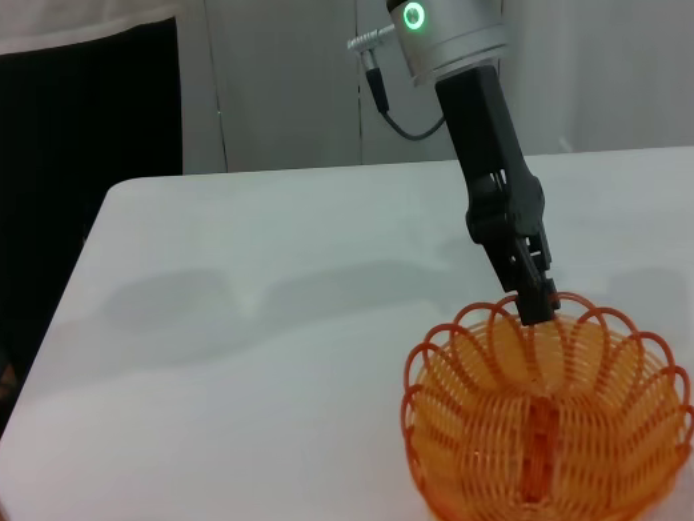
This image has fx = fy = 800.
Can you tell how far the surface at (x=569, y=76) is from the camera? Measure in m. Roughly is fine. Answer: 1.6 metres
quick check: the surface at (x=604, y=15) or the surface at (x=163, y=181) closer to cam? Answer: the surface at (x=163, y=181)
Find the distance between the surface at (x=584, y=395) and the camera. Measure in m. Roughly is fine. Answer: 0.4 metres
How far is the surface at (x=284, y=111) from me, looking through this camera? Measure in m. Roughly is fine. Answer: 2.1 metres
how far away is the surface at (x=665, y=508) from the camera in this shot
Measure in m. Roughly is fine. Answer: 0.4 metres
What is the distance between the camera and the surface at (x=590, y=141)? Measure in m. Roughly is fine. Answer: 1.5 metres
